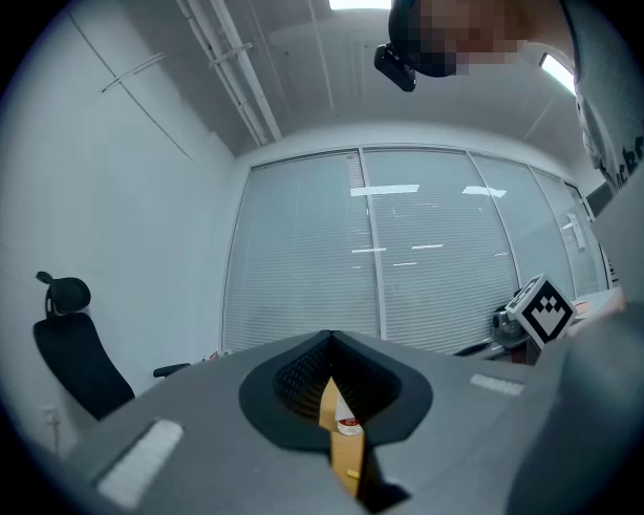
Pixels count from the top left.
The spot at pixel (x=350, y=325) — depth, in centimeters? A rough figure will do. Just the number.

84

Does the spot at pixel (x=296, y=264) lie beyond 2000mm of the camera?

No

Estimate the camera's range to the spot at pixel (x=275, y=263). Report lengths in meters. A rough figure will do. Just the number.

1.04

